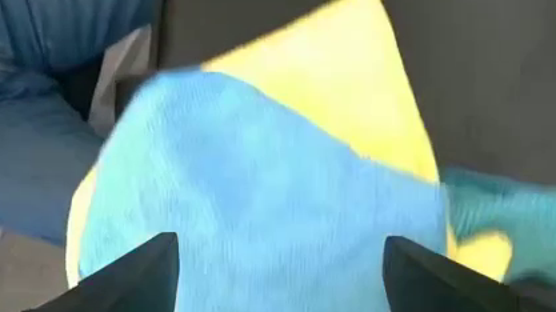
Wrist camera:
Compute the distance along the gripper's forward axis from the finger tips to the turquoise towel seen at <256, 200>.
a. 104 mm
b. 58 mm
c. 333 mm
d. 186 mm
b. 58 mm
